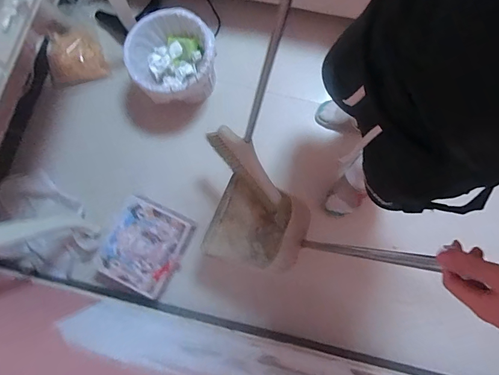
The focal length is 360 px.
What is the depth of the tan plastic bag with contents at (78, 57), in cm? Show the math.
Edges: (48, 61), (107, 61)
Physical size ≈ 22.3 cm
Size in pixels = 107 − 48 = 59 px
Distance = focal length × physical size ÷ size in pixels = 360 × 22.3 ÷ 59 = 136.1 cm
